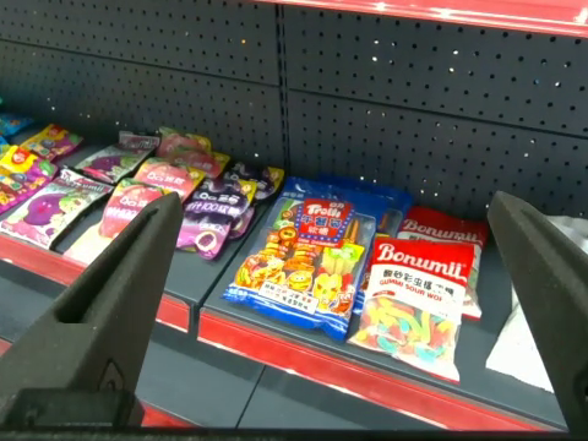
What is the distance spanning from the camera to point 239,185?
0.665 metres

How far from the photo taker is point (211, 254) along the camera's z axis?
56.3cm

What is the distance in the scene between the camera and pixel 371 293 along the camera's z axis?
48.8 centimetres

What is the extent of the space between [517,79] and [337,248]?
0.306 meters

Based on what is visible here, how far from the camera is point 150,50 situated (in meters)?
0.667

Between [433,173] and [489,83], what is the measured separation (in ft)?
0.500

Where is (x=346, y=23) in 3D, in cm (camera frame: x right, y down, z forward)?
(6.7, -25.7, 52.1)

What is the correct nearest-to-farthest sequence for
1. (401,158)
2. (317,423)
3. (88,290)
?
(88,290) < (401,158) < (317,423)

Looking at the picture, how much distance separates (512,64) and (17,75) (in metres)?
0.912

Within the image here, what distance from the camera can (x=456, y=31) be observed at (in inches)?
18.66

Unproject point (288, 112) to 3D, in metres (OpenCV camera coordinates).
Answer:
(-0.010, -0.172, 0.640)

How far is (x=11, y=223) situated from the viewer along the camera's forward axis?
2.038 feet

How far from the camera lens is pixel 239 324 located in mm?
496

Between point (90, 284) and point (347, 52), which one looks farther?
point (347, 52)

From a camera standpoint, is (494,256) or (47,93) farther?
(47,93)

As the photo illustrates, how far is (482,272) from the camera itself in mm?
548

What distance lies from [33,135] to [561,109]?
94.7cm

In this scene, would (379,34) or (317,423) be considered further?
(317,423)

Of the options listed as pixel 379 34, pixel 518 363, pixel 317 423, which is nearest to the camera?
pixel 518 363

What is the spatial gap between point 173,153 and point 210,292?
13.13 inches

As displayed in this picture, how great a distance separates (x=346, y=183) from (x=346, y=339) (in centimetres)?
28.3

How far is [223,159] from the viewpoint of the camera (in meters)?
0.736

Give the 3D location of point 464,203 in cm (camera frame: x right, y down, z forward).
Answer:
(26.7, -2.5, 62.1)
